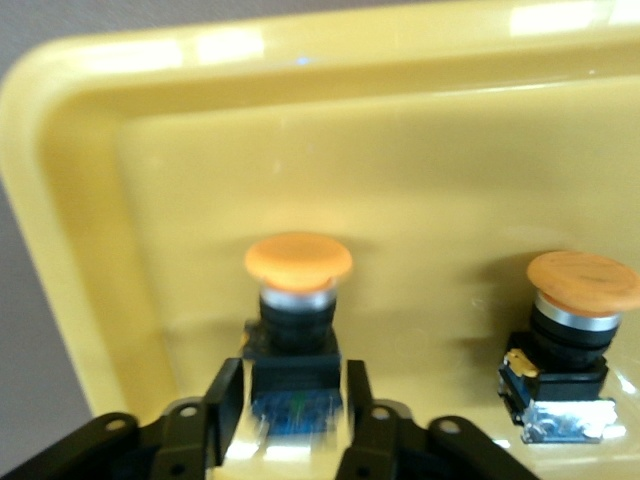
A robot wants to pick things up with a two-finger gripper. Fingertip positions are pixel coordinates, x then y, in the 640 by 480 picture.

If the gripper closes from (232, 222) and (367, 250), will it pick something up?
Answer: No

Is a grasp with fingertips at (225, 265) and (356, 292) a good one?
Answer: Yes

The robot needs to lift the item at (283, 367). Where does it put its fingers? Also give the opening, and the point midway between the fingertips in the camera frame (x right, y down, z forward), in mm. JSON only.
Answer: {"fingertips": [[220, 324], [361, 333]], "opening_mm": 62, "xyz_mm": [-14, 38, 169]}

